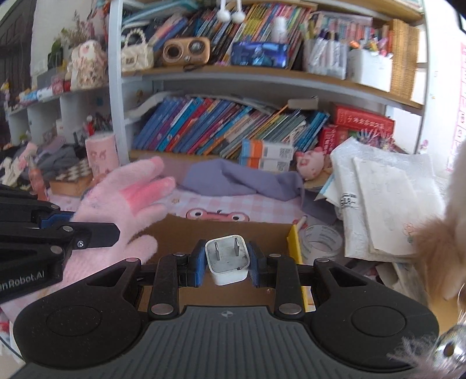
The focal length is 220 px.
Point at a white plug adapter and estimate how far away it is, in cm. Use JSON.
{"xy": [229, 259], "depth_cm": 11.6}
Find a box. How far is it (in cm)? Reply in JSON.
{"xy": [221, 230], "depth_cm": 29.5}
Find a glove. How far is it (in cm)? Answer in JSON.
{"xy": [128, 204], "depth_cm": 16.7}
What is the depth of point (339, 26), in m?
0.419
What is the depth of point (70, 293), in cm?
5.3
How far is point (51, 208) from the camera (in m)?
0.121
